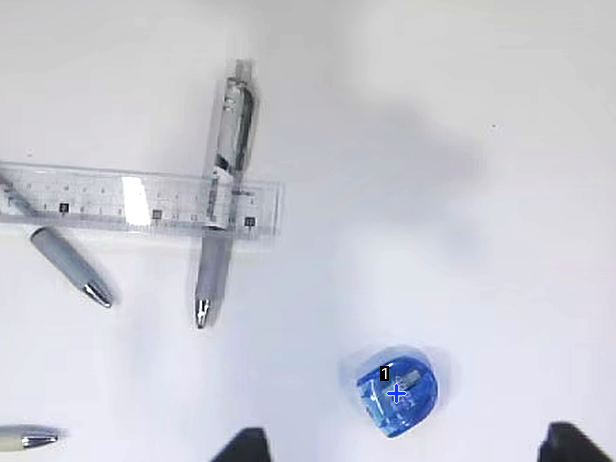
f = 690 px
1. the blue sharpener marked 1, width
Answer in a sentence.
To fit around the blue sharpener marked 1, the fingers should spread 41mm.
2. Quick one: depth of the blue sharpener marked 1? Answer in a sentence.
The blue sharpener marked 1 has a depth from the camera of 363mm.
